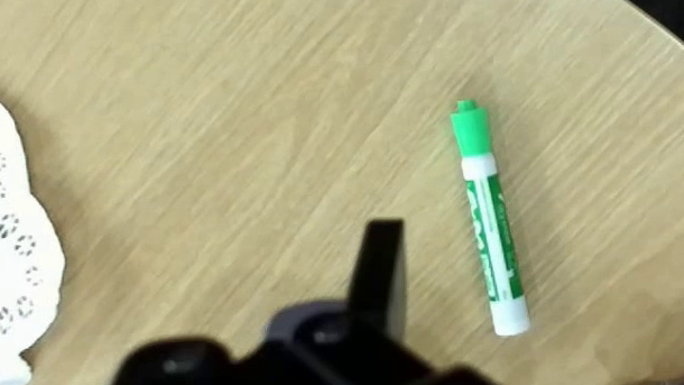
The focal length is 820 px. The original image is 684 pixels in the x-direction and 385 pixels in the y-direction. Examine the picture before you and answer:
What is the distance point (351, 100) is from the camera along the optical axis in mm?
416

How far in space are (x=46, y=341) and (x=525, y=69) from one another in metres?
0.299

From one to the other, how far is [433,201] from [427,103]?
5.0 centimetres

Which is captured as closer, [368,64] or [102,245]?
[368,64]

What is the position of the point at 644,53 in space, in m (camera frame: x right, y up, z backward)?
(0.148, 0.068, -0.384)

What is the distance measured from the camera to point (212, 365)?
0.366 feet

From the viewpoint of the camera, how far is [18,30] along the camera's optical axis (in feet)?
1.473

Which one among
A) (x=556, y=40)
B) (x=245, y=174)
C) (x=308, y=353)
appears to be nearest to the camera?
(x=308, y=353)

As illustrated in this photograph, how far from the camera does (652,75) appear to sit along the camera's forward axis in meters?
0.385

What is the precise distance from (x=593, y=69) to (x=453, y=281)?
5.09 inches

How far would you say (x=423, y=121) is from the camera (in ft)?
1.344

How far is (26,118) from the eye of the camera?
0.457m

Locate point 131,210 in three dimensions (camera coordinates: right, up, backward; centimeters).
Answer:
(-10.8, -0.9, -45.4)

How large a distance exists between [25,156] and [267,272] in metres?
0.140

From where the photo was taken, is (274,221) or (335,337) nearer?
(335,337)

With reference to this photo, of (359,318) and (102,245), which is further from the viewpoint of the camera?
(102,245)

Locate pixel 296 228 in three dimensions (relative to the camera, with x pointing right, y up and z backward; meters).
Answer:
(-0.022, -0.018, -0.434)

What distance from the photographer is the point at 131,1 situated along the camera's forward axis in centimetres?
43.2

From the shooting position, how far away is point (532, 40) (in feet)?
1.287

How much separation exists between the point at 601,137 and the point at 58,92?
279mm

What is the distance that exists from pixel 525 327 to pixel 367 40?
0.163 metres

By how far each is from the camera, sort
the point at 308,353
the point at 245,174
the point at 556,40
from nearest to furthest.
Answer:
the point at 308,353 < the point at 556,40 < the point at 245,174

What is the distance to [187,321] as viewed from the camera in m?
0.458
